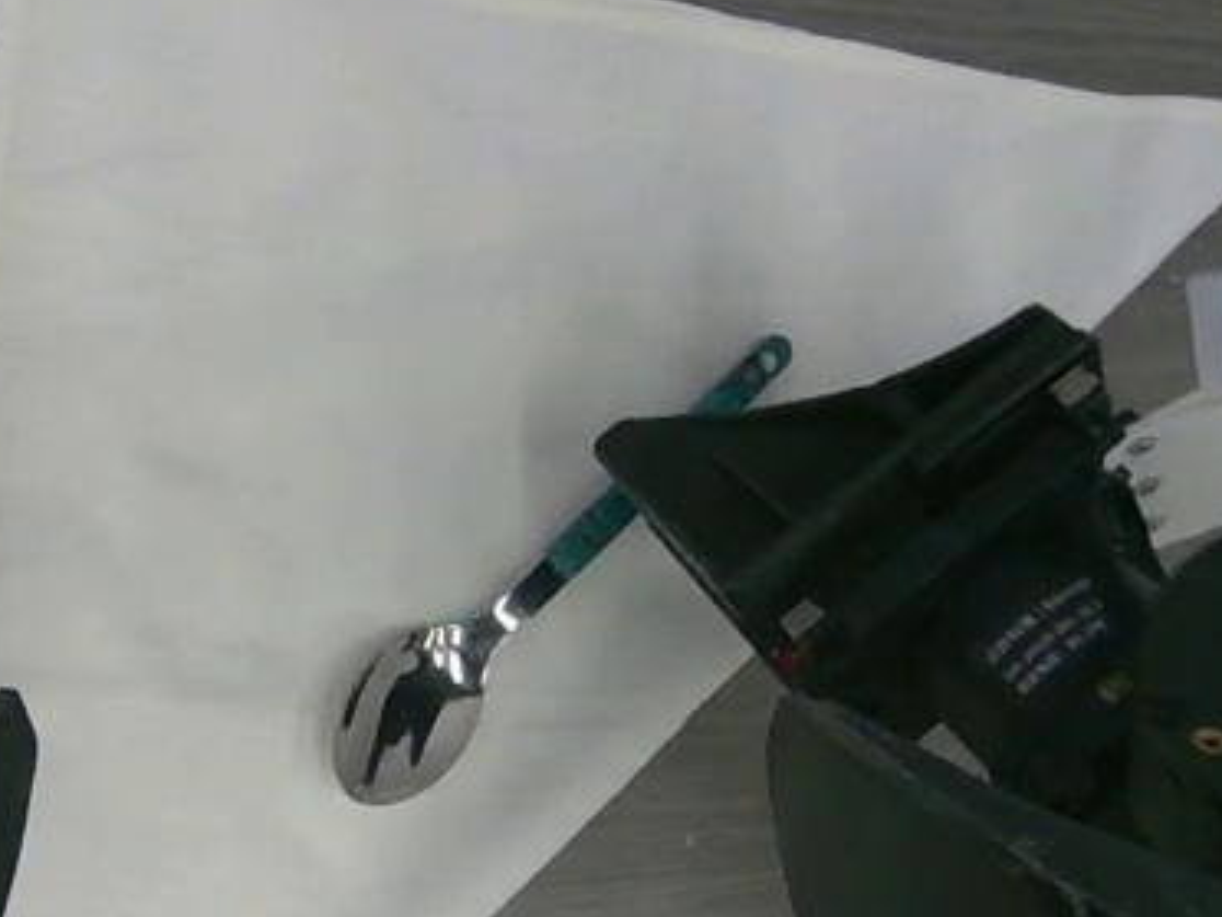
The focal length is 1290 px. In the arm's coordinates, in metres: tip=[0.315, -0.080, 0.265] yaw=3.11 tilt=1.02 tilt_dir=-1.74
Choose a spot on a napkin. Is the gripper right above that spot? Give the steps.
Napkin: pixel (339, 225)
Where the gripper would land: (217, 722)
Error right in the picture: about 0.035 m
Error up in the picture: about 0.157 m
Picture right, in the arm's axes = (cos(yaw), sin(yaw)) = (cos(3.11), sin(3.11)) = (-1.000, 0.032)
Picture up, in the arm's axes = (-sin(yaw), cos(yaw)) = (-0.032, -1.000)
Move = error right * picture right + error up * picture up = 0.035 * (-1.000, 0.032) + 0.157 * (-0.032, -1.000) = (-0.040, -0.156) m
Target = tip + move = (0.315, -0.080) + (-0.040, -0.156) = (0.275, -0.236) m
Distance to move = sqrt((-0.040)^2 + (-0.156)^2) = 0.161 m
Lined up (within 0.02 m)? 0.161 >= 0.02, so no
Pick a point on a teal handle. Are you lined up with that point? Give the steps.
Teal handle: pixel (589, 543)
Where the gripper would land: (217, 722)
Error right in the picture: about 0.115 m
Error up in the picture: about 0.057 m
Picture right, in the arm's axes = (cos(yaw), sin(yaw)) = (cos(3.11), sin(3.11)) = (-1.000, 0.032)
Picture up, in the arm's axes = (-sin(yaw), cos(yaw)) = (-0.032, -1.000)
Move = error right * picture right + error up * picture up = 0.115 * (-1.000, 0.032) + 0.057 * (-0.032, -1.000) = (-0.117, -0.053) m
Target = tip + move = (0.315, -0.080) + (-0.117, -0.053) = (0.198, -0.133) m
Distance to move = sqrt((-0.117)^2 + (-0.053)^2) = 0.128 m
Lined up (within 0.02 m)? 0.128 >= 0.02, so no
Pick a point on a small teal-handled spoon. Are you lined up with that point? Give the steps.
Small teal-handled spoon: pixel (412, 708)
Where the gripper would land: (217, 722)
Error right in the picture: about 0.059 m
Error up in the picture: about 0.004 m
Picture right, in the arm's axes = (cos(yaw), sin(yaw)) = (cos(3.11), sin(3.11)) = (-1.000, 0.032)
Picture up, in the arm's axes = (-sin(yaw), cos(yaw)) = (-0.032, -1.000)
Move = error right * picture right + error up * picture up = 0.059 * (-1.000, 0.032) + 0.004 * (-0.032, -1.000) = (-0.059, -0.002) m
Target = tip + move = (0.315, -0.080) + (-0.059, -0.002) = (0.256, -0.082) m
Distance to move = sqrt((-0.059)^2 + (-0.002)^2) = 0.059 m
Lined up (within 0.02 m)? 0.059 >= 0.02, so no
